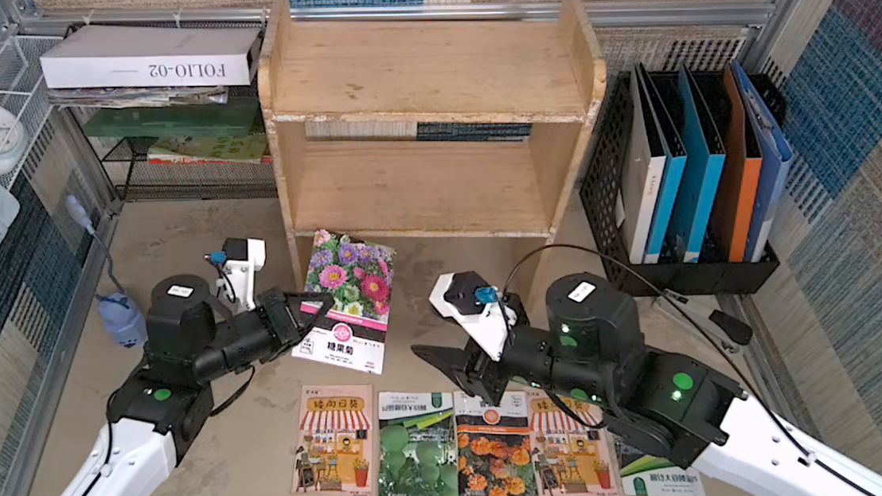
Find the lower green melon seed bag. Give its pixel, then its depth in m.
(419, 469), 0.874 m
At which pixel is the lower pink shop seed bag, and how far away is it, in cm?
(333, 452), 89.2 cm
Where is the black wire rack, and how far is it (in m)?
(208, 141), 1.039 m
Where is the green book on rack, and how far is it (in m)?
(179, 130), 0.953 m
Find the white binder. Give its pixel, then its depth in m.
(644, 180), 0.873 m
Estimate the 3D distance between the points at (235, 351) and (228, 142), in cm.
49.7
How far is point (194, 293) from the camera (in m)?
0.602
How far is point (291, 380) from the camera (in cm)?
97.0
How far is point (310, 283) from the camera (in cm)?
74.7
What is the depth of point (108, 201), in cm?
123.8
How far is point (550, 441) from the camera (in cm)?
89.7
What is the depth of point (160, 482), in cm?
55.2
